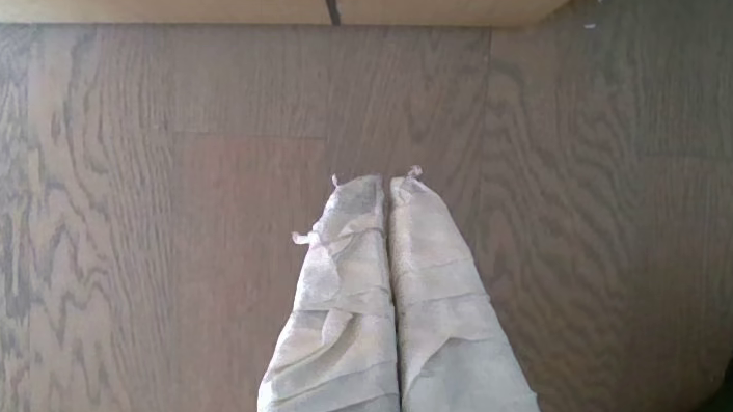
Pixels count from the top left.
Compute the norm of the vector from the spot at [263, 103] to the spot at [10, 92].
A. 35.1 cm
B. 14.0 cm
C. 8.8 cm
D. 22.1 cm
D
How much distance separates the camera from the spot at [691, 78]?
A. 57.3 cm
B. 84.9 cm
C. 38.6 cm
A
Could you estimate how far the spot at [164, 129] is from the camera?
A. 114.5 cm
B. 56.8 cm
B
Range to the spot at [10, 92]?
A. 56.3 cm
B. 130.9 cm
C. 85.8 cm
A
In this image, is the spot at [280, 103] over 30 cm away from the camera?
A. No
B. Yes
B
